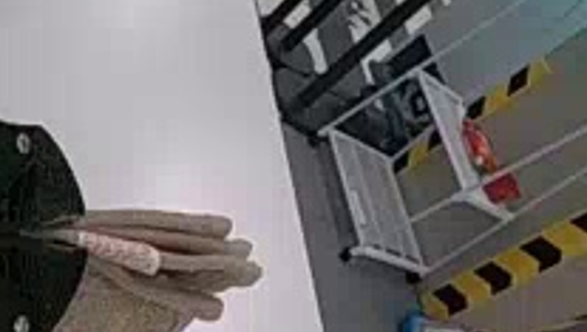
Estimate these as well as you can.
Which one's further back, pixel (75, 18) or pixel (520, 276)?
pixel (520, 276)
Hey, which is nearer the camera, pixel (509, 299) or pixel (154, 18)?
pixel (154, 18)
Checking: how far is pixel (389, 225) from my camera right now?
approx. 2.33 meters
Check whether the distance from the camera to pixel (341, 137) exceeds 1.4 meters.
yep
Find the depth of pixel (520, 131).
approx. 2.27 meters
